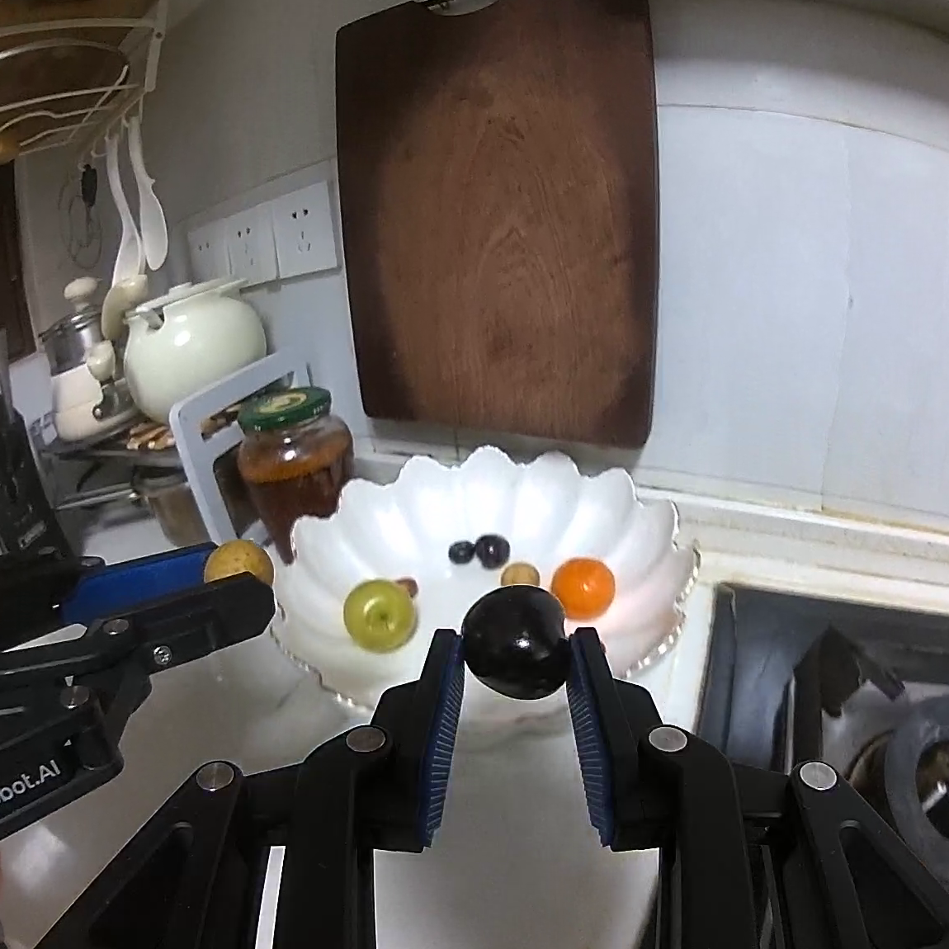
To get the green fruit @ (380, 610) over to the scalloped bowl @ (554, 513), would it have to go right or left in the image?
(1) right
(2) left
(1)
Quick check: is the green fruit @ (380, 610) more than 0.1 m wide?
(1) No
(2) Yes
(1)
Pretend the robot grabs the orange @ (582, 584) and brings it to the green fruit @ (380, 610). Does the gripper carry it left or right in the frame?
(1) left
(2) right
(1)
